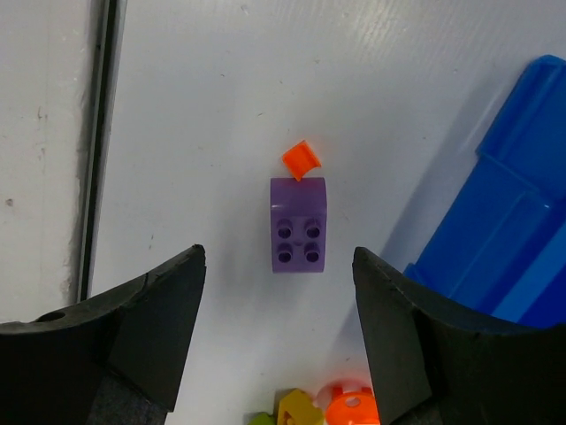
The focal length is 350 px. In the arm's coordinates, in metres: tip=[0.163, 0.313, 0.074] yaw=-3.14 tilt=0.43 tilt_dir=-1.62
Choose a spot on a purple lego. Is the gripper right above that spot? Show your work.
Purple lego: at (297, 201)
Going straight down, the gripper lands at: (279, 204)
Offset right in the image ≈ 0.011 m
Offset up in the image ≈ 0.001 m
Image right, in the arm's axes = (cos(yaw), sin(yaw)) = (cos(-3.14), sin(-3.14)) = (-1.000, -0.002)
Image up, in the arm's axes = (-sin(yaw), cos(yaw)) = (0.002, -1.000)
Move = offset right × image right + offset up × image up = 0.011 × (-1.000, -0.002) + 0.001 × (0.002, -1.000) = (-0.011, -0.001) m
Goal = tip + move = (0.163, 0.313) + (-0.011, -0.001) = (0.152, 0.312) m
Length of the move = √((-0.011)² + (-0.001)²) = 0.011 m
Lined up (within 0.02 m)? 0.011 < 0.02, so yes
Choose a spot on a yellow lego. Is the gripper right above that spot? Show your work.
Yellow lego: at (297, 411)
Going straight down, the gripper lands at: (279, 204)
Offset right in the image ≈ 0.012 m
Offset up in the image ≈ -0.173 m
Image right, in the arm's axes = (cos(yaw), sin(yaw)) = (cos(-3.14), sin(-3.14)) = (-1.000, -0.002)
Image up, in the arm's axes = (-sin(yaw), cos(yaw)) = (0.002, -1.000)
Move = offset right × image right + offset up × image up = 0.012 × (-1.000, -0.002) + (-0.173) × (0.002, -1.000) = (-0.012, 0.173) m
Goal = tip + move = (0.163, 0.313) + (-0.012, 0.173) = (0.151, 0.486) m
Length of the move = √((-0.012)² + 0.173²) = 0.173 m
Lined up (within 0.02 m)? 0.173 ≥ 0.02, so no
